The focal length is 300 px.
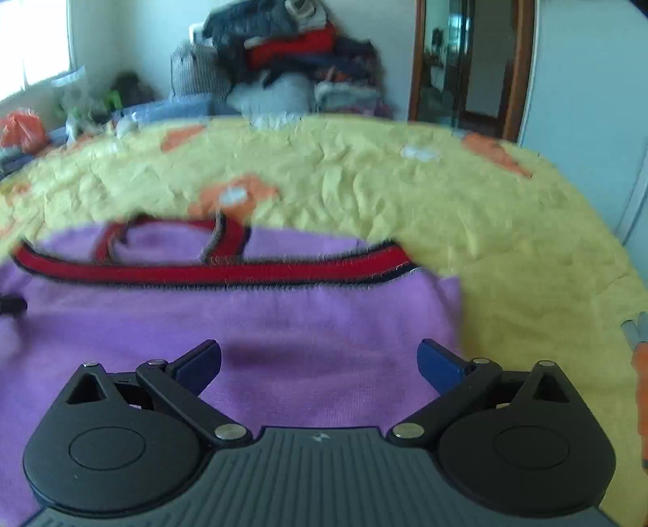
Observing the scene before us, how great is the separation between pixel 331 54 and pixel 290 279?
6.117ft

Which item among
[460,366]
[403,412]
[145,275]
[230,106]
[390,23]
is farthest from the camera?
[390,23]

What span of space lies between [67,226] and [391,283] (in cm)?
39.2

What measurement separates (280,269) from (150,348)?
0.338 ft

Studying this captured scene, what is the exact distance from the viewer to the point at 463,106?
122.22 inches

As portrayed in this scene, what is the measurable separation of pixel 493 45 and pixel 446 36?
662 millimetres

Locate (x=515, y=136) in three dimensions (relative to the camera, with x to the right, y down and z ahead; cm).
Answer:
(83.3, -57.8, 100.8)

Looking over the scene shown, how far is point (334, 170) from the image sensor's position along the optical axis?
34.7 cm

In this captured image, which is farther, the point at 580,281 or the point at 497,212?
the point at 497,212

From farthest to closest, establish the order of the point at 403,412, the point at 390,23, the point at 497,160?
1. the point at 390,23
2. the point at 497,160
3. the point at 403,412

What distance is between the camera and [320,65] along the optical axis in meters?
1.54

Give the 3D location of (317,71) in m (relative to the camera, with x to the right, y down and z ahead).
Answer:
(-0.019, -1.221, 1.568)

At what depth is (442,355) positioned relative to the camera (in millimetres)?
103

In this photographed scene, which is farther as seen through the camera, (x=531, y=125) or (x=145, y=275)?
(x=531, y=125)

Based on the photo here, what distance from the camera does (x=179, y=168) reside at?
1.262 ft

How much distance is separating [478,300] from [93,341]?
27.0cm

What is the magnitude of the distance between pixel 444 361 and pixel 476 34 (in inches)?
162.28

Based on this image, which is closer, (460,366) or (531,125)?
(460,366)

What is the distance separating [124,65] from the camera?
6.360ft

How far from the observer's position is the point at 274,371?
15.2 centimetres

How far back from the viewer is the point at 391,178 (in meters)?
0.33

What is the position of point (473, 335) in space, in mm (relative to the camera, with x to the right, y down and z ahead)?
(95, 40, 170)

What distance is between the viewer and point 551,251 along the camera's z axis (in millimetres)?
230
